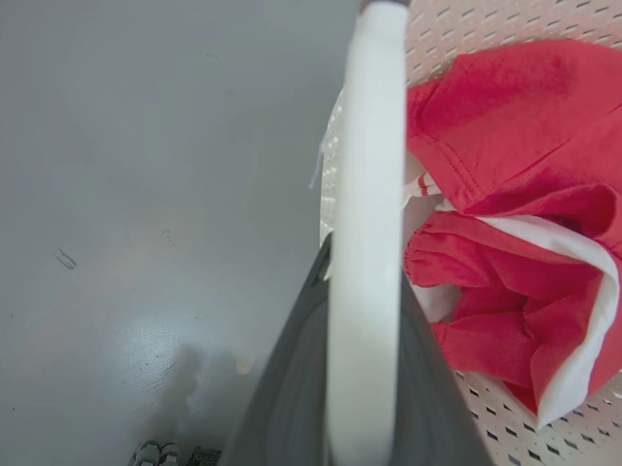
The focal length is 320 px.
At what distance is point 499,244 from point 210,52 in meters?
0.341

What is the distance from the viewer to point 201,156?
35.7cm

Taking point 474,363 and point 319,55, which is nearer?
point 474,363

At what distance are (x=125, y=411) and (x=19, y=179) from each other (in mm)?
269

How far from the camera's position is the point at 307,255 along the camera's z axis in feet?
1.322

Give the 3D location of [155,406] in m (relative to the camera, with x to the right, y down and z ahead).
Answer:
(-0.180, 0.202, 0.389)

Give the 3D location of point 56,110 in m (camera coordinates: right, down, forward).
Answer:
(-0.246, -0.118, 0.320)

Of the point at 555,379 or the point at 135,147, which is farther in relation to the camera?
the point at 135,147

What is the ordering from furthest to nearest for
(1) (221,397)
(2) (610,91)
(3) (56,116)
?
(1) (221,397)
(3) (56,116)
(2) (610,91)

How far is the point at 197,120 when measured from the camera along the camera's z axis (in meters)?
0.349

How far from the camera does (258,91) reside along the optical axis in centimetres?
35.3

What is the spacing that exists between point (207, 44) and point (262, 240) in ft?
0.722

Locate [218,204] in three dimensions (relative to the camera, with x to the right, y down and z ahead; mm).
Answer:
(-103, -33, 369)

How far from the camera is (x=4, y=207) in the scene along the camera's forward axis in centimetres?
32.3

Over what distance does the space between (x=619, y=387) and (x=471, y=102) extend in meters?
0.201

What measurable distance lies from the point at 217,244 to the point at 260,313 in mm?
100

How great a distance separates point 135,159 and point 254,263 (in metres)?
0.167

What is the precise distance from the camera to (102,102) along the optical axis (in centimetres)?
32.7

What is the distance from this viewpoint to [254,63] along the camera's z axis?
34.9 centimetres

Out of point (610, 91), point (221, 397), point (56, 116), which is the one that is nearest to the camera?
point (610, 91)

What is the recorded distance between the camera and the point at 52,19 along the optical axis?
0.306m

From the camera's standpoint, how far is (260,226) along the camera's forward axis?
38.3 cm

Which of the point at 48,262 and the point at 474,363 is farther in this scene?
the point at 48,262
